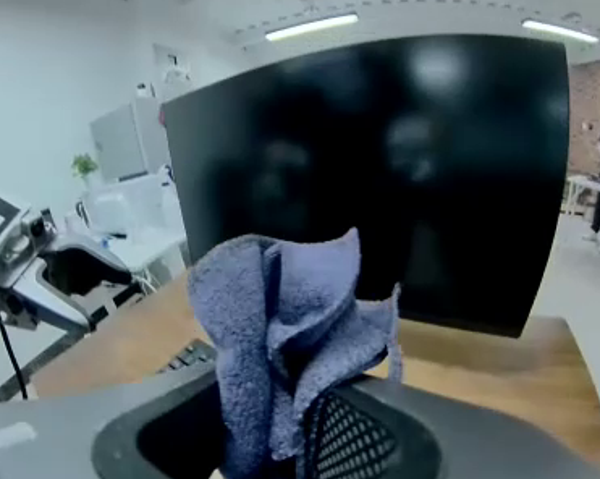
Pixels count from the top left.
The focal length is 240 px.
Q: distance between the crumpled blue cloth located at <280, 335> and the surface at <194, 47>?
A: 3251 mm
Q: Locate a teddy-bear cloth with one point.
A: not in frame
